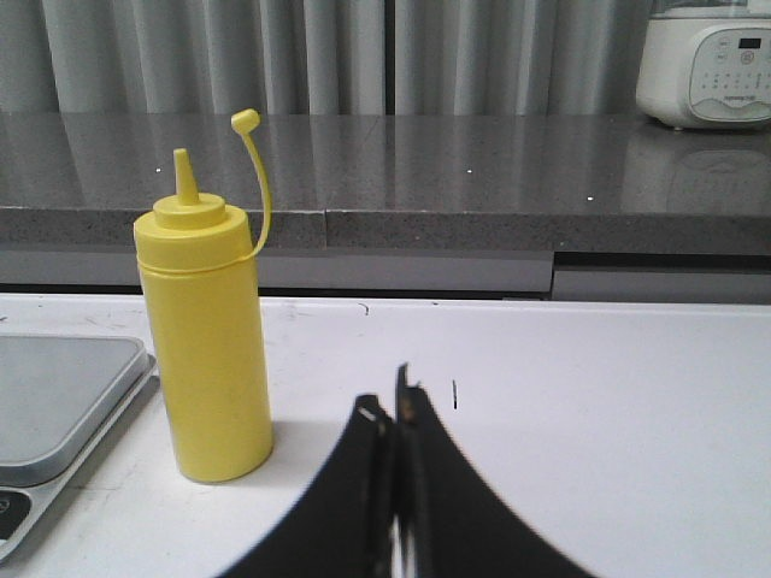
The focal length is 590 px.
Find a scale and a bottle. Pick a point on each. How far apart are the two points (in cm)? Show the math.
Scale: pixel (68, 388), depth ≈ 40.5 cm
Bottle: pixel (196, 253), depth ≈ 31.4 cm
Offset across the image ≈ 14.5 cm
Depth offset = 40.5 − 31.4 = 9.1 cm
Total distance = √(offset across the image² + depth offset²) = √(14.5² + 9.1²) = 17.1 cm
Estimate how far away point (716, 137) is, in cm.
87.8
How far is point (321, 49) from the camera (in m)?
1.120
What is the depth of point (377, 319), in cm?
57.0
